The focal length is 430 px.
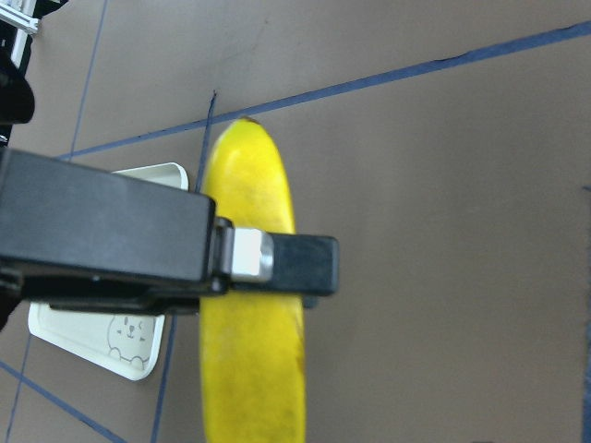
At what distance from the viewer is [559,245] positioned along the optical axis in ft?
0.868

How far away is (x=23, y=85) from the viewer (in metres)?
0.205

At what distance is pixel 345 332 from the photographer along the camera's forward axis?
0.347m

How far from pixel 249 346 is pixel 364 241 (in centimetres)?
21.5

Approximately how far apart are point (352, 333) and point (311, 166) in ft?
0.520

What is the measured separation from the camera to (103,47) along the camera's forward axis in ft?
2.591

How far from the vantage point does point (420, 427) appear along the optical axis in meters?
0.295

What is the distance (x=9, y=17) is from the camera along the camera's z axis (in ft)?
3.491

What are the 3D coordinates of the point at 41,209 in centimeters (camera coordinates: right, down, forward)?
(-6.1, -0.2, 10.1)

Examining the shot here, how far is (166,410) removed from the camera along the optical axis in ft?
1.530

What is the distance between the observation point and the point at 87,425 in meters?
0.558

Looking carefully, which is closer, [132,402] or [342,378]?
[342,378]

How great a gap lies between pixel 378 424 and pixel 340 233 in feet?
0.497

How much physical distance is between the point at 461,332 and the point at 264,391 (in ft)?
0.612

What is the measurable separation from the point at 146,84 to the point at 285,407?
0.615 m

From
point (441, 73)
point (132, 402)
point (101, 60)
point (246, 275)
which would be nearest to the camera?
point (246, 275)

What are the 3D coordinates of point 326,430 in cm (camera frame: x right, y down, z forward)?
(2.4, 16.8, 33.9)

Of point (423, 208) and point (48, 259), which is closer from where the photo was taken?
point (48, 259)

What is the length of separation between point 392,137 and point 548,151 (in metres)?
0.117

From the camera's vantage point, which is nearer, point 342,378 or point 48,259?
point 48,259

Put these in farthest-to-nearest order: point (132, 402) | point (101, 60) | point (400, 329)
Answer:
1. point (101, 60)
2. point (132, 402)
3. point (400, 329)

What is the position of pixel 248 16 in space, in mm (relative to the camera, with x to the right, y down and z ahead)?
(-58, -249, 521)

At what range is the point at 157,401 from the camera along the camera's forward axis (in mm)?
480
